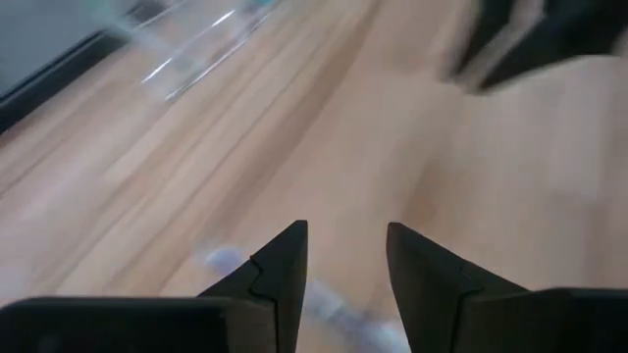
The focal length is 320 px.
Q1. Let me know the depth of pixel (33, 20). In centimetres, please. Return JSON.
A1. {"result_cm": 33.1}

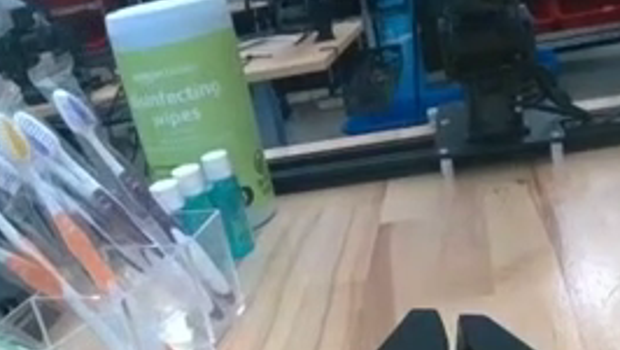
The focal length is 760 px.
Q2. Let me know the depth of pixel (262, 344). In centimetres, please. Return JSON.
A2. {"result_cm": 50.1}

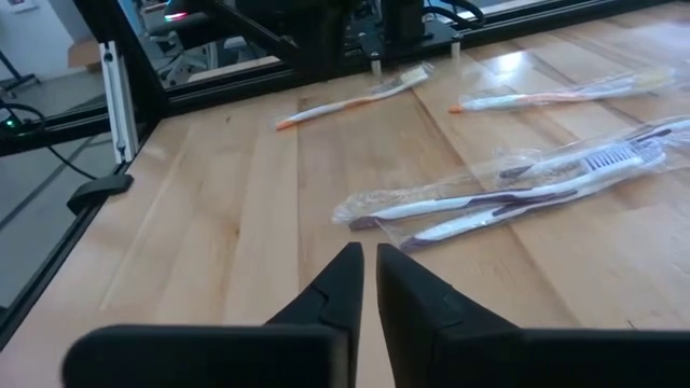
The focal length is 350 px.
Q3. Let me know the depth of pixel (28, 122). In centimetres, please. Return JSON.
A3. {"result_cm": 50.1}

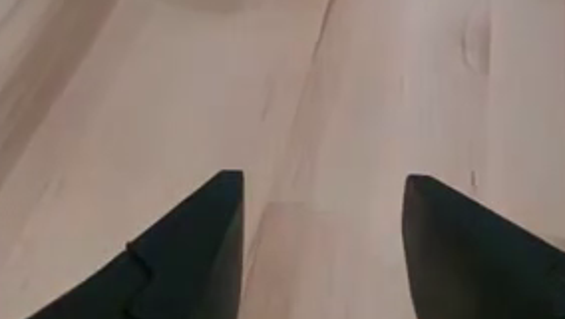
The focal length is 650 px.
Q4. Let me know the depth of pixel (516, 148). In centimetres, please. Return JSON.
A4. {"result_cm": 31.5}

